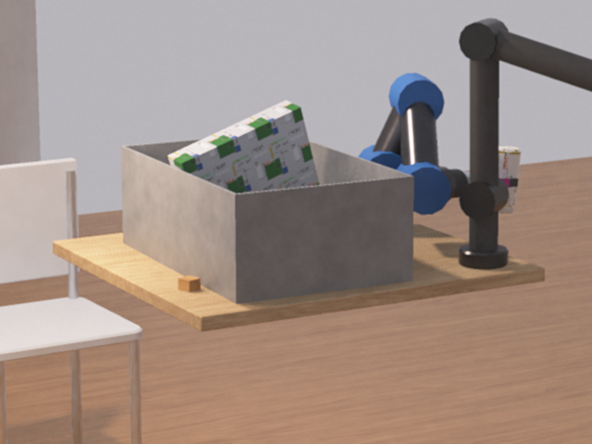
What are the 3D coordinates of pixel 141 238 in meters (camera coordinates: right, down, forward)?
(-0.335, 0.035, 4.408)

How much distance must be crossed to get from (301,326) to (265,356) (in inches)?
15.62

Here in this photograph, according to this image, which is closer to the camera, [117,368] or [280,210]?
[280,210]

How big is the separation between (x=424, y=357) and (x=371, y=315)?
1.812ft

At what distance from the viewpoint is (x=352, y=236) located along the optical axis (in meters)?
4.08

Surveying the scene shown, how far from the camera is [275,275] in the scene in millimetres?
4016

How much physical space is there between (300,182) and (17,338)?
1.18 meters

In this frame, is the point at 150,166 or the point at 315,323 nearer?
the point at 150,166

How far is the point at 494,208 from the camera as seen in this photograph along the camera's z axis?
4227 mm

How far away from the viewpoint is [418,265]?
14.089ft

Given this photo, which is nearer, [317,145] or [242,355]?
[317,145]

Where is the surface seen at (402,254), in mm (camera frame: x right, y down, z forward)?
(218, 67, 4140)

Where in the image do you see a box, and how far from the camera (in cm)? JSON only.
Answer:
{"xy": [254, 154], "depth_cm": 429.0}

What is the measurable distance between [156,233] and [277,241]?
41.6cm

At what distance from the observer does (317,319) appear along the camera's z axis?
7143 millimetres

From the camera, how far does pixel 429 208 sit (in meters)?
4.39

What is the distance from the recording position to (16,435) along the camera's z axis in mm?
5900

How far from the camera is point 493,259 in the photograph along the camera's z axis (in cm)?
425.4
